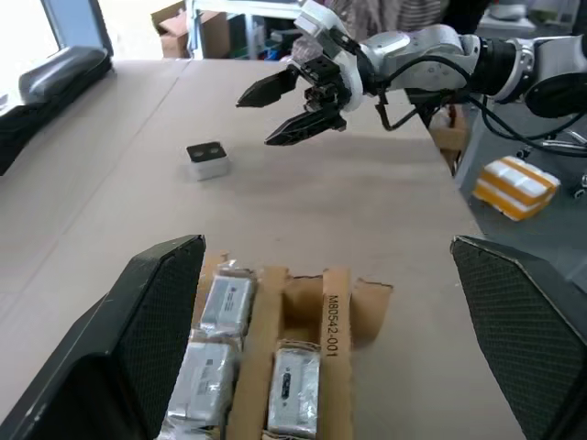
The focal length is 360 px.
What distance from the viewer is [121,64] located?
0.648m

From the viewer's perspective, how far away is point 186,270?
89 mm

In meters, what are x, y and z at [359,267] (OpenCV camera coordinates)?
(0.054, 0.037, 0.297)

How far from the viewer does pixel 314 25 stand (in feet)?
1.128

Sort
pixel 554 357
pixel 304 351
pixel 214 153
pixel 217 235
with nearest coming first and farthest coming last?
1. pixel 554 357
2. pixel 304 351
3. pixel 217 235
4. pixel 214 153

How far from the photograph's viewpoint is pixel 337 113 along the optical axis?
370mm

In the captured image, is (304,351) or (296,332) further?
(296,332)

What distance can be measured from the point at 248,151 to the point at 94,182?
0.169m

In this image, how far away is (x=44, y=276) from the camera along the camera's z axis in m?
0.281

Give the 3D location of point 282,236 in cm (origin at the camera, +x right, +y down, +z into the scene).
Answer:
(-1.0, 1.3, 32.2)

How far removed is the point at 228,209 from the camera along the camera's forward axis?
35.0cm

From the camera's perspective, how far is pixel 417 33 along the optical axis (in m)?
0.381

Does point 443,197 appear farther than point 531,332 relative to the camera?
Yes

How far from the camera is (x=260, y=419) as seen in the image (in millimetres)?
170

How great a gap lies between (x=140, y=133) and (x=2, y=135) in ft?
0.467

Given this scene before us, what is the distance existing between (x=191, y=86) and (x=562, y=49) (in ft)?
1.613

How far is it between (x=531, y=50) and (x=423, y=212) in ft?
0.683

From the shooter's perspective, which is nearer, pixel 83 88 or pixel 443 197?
pixel 443 197

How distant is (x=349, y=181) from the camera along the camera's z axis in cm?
38.8

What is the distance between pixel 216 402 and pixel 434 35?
0.389 metres

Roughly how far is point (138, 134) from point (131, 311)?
449 mm

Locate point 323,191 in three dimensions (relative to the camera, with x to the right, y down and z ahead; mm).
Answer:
(31, -32, 374)

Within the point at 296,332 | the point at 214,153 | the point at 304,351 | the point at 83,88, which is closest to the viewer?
the point at 304,351
